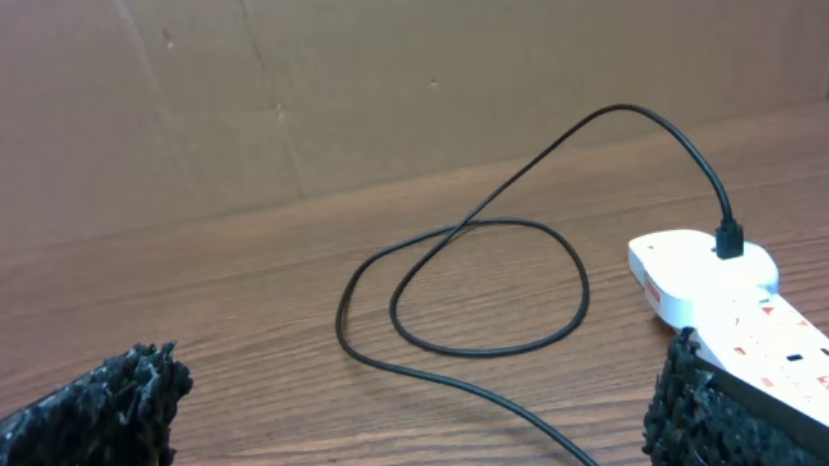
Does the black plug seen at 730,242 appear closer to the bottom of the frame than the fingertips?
no
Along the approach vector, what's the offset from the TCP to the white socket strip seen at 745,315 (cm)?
16.3
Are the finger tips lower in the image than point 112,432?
no
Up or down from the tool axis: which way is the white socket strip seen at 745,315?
down
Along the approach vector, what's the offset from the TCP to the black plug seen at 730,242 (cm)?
17.9
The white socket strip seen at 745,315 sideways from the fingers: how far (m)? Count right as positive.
0.192
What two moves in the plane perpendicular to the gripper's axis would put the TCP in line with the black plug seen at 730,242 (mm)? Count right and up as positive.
(180, -75)
